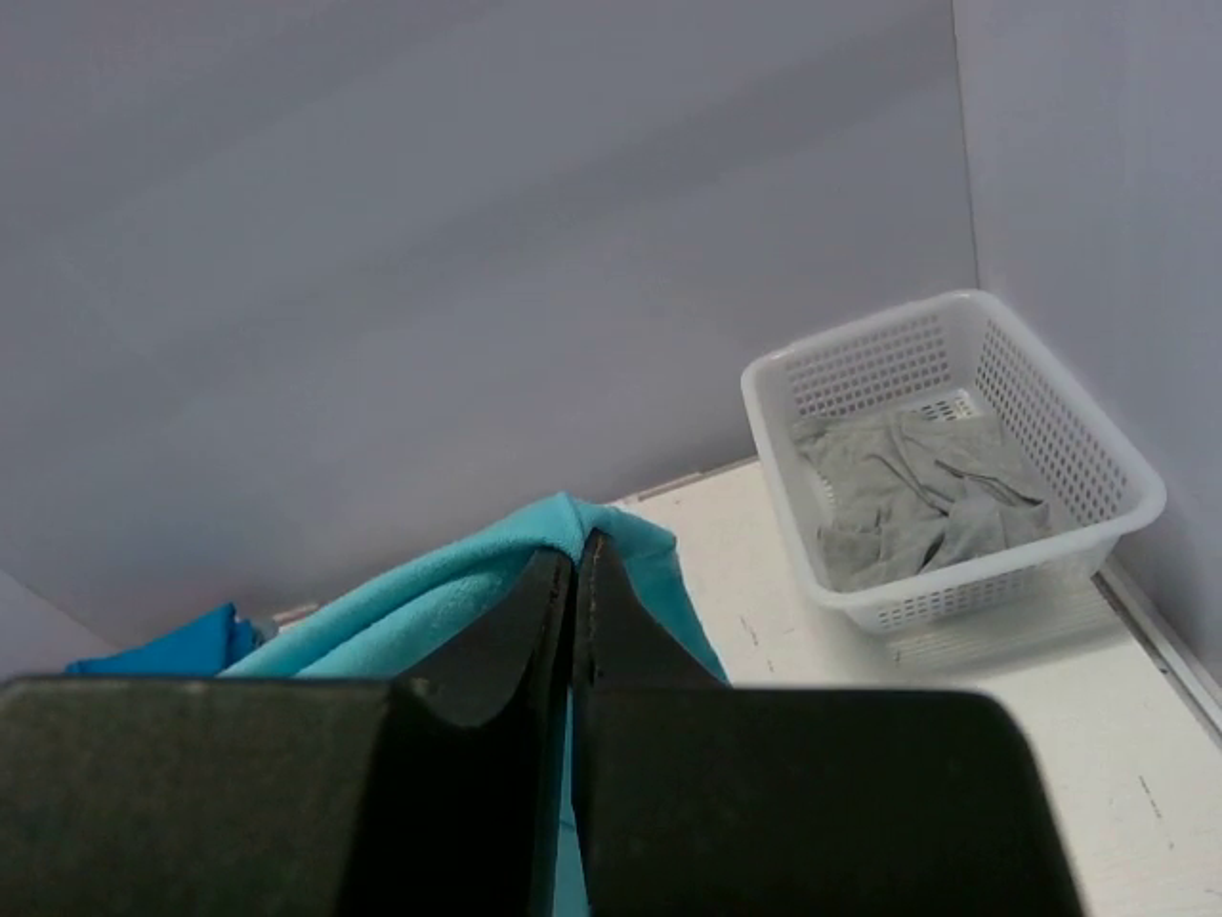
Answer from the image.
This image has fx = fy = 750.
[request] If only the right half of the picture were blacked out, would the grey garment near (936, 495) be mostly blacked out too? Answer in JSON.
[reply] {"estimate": "yes"}
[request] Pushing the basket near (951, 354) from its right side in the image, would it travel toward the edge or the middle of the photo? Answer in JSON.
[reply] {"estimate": "the middle"}
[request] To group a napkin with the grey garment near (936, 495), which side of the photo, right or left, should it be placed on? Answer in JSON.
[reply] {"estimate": "right"}
